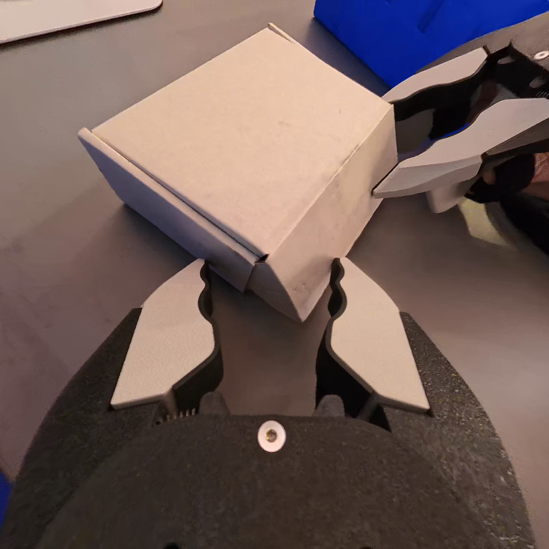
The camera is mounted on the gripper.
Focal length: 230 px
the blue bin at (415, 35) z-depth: 22.2 centimetres
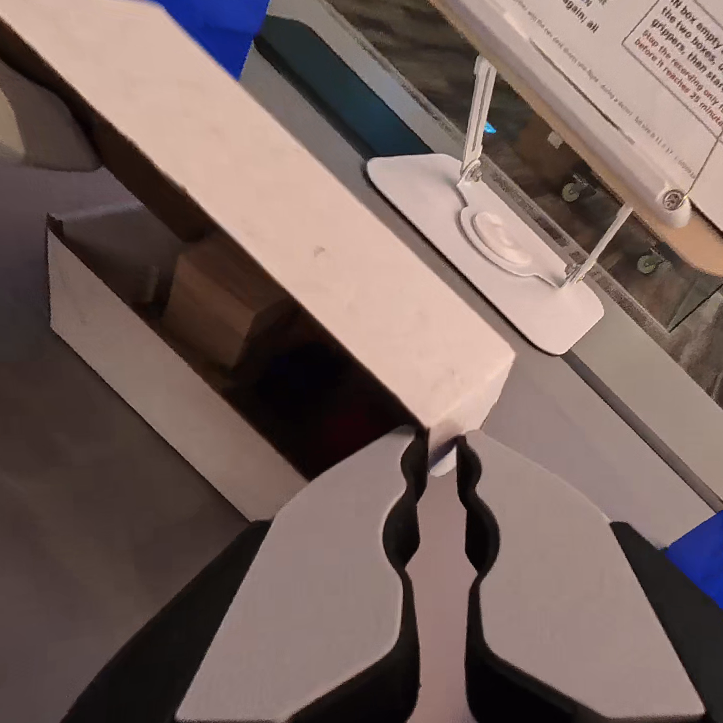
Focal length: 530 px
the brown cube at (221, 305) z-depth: 20.0 centimetres
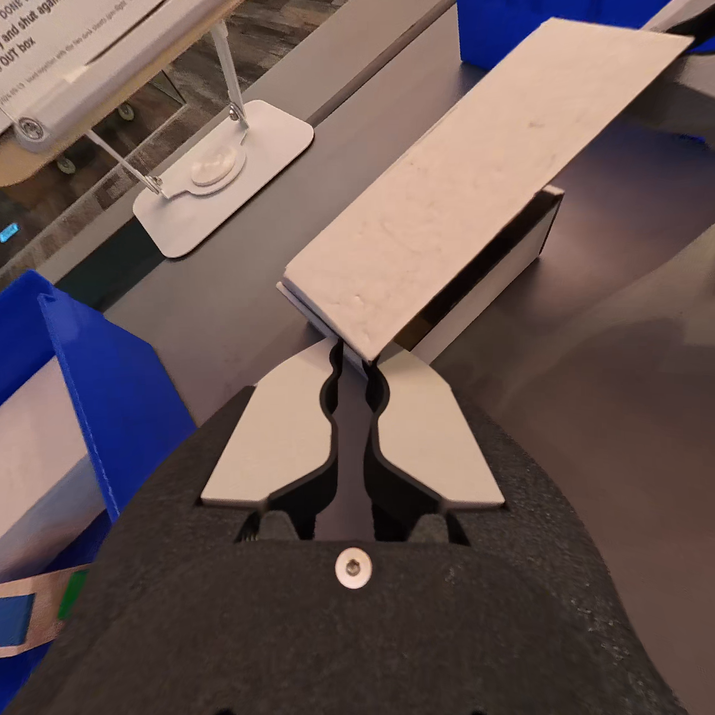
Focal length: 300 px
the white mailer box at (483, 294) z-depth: 19.0 centimetres
